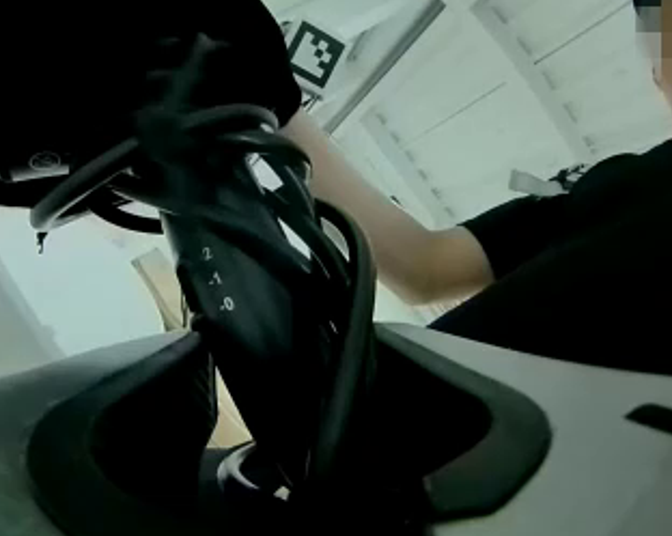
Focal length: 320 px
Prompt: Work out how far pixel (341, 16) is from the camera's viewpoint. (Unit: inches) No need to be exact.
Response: 43

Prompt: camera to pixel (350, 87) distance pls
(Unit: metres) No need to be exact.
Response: 2.34

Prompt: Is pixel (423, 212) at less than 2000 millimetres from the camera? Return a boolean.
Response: False

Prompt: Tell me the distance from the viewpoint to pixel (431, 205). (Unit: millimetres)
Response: 3376

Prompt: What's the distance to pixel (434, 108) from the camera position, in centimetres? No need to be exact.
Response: 243

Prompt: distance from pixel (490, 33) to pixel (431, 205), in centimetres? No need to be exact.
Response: 204

